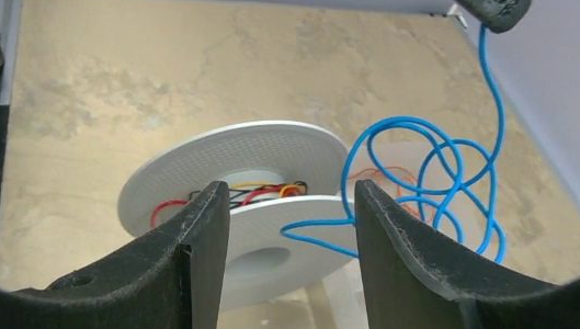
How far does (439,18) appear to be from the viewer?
33.77 inches

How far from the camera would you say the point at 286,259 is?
0.39 metres

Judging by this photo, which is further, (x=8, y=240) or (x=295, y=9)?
(x=295, y=9)

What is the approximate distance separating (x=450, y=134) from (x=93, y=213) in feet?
1.58

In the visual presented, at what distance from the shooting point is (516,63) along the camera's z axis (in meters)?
0.78

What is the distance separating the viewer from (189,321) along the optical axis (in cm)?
9.4

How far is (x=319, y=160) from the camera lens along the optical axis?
38.9 centimetres

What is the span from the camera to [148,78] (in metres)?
0.59

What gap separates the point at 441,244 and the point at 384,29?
2.462ft

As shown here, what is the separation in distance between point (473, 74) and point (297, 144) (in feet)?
1.75

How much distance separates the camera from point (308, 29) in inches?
28.98

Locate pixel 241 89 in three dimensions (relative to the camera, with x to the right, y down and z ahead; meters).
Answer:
(-0.063, -0.099, 0.625)

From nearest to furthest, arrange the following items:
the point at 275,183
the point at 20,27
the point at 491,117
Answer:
1. the point at 275,183
2. the point at 20,27
3. the point at 491,117

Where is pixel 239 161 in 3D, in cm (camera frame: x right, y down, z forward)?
(-3.8, -0.2, 36.0)

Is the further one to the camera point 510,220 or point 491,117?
point 491,117

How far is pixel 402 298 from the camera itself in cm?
8.4

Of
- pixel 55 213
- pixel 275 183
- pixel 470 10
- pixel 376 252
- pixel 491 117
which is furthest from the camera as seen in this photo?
pixel 491 117

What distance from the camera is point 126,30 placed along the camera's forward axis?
24.89 inches

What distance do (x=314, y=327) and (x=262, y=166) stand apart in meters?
0.19

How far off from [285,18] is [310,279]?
443mm

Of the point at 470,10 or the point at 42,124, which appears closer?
the point at 470,10

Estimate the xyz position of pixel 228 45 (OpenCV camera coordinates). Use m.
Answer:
(-0.086, -0.168, 0.665)

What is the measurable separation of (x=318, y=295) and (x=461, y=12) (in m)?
0.67
